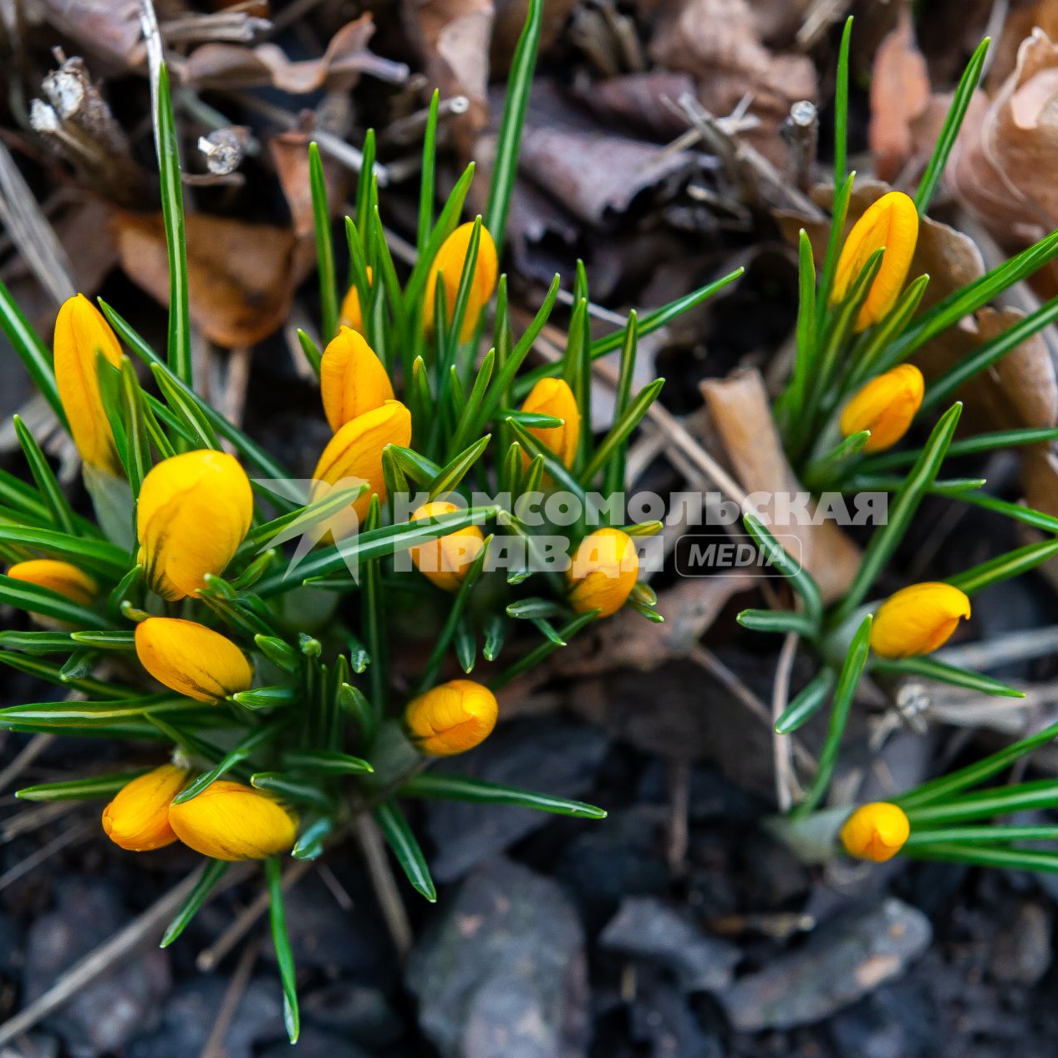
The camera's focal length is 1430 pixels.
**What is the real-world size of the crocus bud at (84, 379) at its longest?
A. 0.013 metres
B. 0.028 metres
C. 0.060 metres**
B.

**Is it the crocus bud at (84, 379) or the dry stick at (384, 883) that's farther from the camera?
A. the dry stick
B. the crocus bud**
A.

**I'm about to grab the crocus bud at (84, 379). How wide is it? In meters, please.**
0.011 metres.

